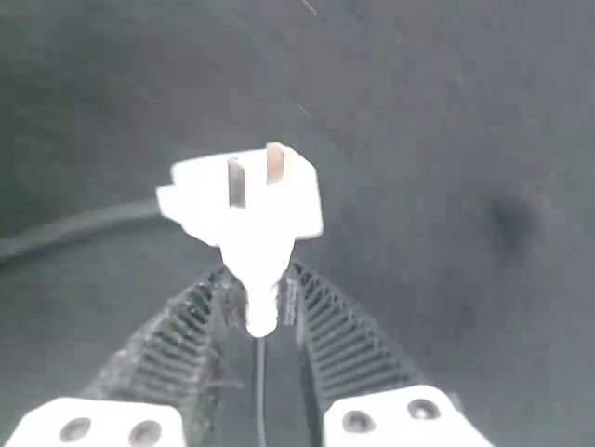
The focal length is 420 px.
1. How far would I have to move to get from point (584, 321) to the white two-prong plug @ (244, 209) in a straight line (centimeters)? Leave out the unit.
20.4
2. How far would I have to move to get from point (284, 209) to point (522, 411) in a straight line (centimeters)? Leave out the unit.
18.2
3. How far would I have to move to get from point (313, 318) to point (296, 432) in a straight line (centimeters)? Leave out the unit.
11.1
4. How far would I have to move to get from point (209, 64) to point (79, 183) in a straight line (centimeters)? Leave out the unit.
7.3
5. Please tell me the depth of the white two-prong plug @ (244, 209) as seen from the camera. Measure in centimeters. Leave out the unit.
11.9
6. From the camera's point of view, which is nearer: point (313, 318) or point (209, 64)?
point (313, 318)
7. distance camera point (296, 432)
Measure in centimeters. Leave out the unit.
18.9
8. Depth-wise, point (79, 183) or point (584, 321): which comes first?
point (79, 183)
